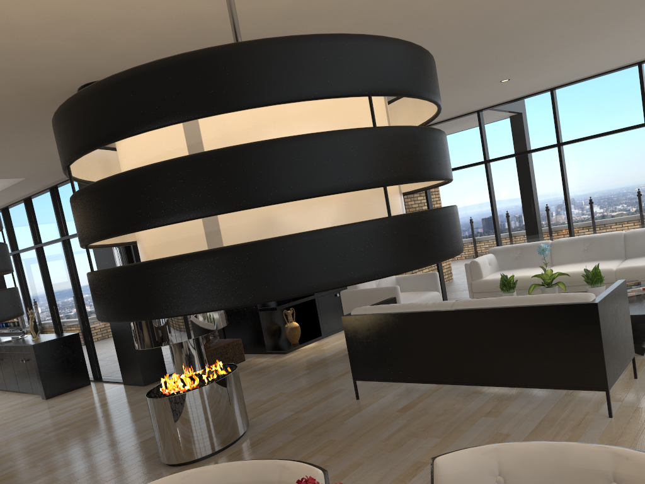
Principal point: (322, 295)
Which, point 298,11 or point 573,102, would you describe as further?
point 573,102

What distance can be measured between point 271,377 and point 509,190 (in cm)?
419

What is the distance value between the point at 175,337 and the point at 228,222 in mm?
3457

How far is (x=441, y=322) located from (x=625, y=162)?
13.7 ft

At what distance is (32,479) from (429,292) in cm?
457

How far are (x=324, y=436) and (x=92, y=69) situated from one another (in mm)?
2927

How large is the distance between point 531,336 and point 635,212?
405cm

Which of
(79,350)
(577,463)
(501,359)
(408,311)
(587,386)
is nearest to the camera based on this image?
(577,463)

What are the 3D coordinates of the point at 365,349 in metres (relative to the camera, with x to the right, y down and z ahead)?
(0.36, 0.45, 4.66)

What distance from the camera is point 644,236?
6419 millimetres

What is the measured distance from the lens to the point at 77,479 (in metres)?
4.16

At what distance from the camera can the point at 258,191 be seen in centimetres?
56

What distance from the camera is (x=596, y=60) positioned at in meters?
5.88

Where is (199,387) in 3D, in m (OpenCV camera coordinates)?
(-0.90, 0.67, 4.08)

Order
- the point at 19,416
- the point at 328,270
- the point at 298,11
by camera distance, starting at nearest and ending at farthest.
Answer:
the point at 328,270 → the point at 298,11 → the point at 19,416

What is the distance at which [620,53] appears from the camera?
5756 millimetres

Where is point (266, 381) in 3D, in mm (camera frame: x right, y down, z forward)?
(-614, 939, 6057)

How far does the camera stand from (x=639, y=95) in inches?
255

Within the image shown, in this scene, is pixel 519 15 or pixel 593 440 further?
pixel 519 15

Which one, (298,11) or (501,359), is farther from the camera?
(501,359)

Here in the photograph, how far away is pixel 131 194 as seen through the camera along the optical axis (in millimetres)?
594

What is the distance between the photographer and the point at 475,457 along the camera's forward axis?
5.11 ft

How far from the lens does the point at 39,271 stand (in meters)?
8.36
